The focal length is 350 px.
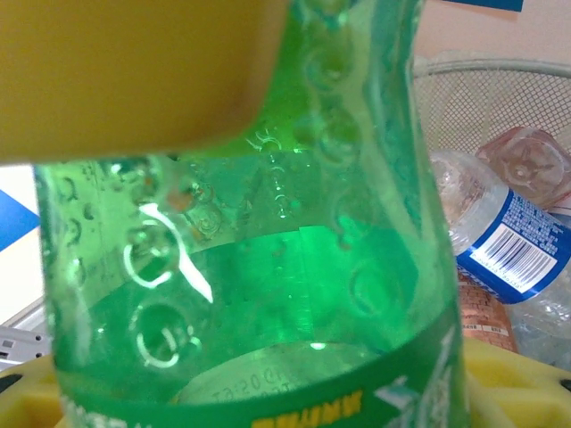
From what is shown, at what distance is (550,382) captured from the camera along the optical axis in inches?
2.46

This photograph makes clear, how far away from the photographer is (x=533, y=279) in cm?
18.2

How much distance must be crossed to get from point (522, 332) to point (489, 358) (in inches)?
6.82

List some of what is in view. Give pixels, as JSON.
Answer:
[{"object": "clear blue-labelled bottle", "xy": [504, 239]}]

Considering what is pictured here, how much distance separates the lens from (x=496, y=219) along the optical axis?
0.607 feet

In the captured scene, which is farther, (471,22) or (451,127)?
(471,22)

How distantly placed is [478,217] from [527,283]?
4.2 cm

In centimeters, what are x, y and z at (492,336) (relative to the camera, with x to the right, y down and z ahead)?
(11.9, 7.0, 19.9)

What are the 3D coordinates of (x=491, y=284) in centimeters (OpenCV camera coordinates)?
(11.7, 4.0, 19.6)

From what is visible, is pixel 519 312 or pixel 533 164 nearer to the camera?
pixel 519 312

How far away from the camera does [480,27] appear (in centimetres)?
59.9

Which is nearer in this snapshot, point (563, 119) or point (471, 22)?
point (563, 119)

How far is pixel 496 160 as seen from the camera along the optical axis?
240mm

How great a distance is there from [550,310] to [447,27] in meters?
0.64

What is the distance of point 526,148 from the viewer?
23.6cm

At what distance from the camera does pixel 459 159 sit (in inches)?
8.47

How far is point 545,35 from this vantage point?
52.6 centimetres

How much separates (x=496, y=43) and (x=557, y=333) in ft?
1.90
